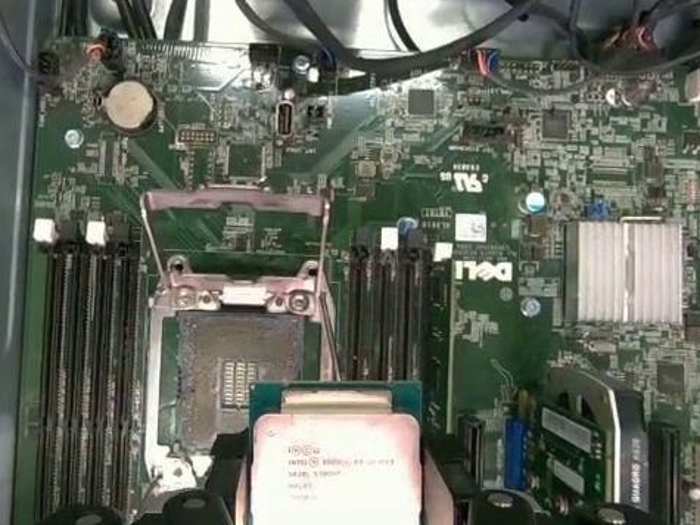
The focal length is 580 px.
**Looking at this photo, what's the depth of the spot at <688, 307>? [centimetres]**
Looks like 26.2 centimetres.

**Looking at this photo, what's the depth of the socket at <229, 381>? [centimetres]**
Looks like 23.8 centimetres.

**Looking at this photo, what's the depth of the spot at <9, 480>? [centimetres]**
Looks like 23.3 centimetres.

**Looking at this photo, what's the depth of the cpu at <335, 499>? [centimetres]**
Looks like 14.6 centimetres.

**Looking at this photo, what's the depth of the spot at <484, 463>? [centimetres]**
Looks like 25.2 centimetres.

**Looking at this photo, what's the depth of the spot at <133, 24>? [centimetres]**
Looks like 24.7 centimetres.

